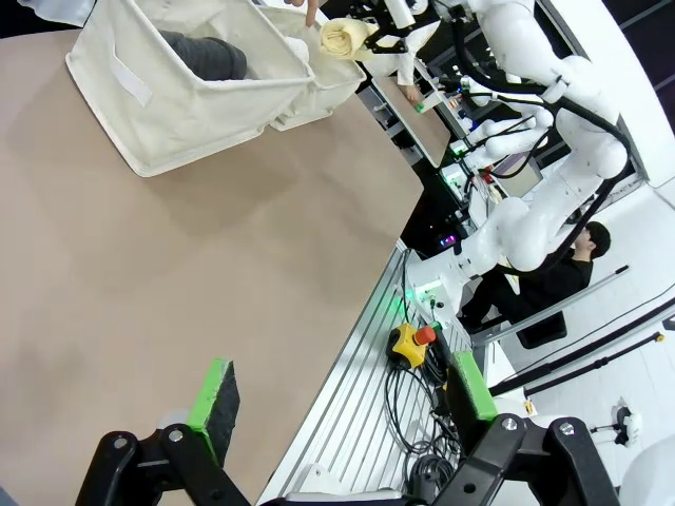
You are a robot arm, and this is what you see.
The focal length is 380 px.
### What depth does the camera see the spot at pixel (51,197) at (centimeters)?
The camera is 28.2cm from the spot at pixel (51,197).

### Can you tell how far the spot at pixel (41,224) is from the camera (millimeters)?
Its depth is about 266mm.

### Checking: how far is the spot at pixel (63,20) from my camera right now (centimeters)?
Roughly 35.5cm.

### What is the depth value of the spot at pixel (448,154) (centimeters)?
The camera is 226.9cm from the spot at pixel (448,154).

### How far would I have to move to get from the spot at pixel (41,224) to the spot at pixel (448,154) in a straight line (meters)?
I get 2.307m.

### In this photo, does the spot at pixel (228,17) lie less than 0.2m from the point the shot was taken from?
No

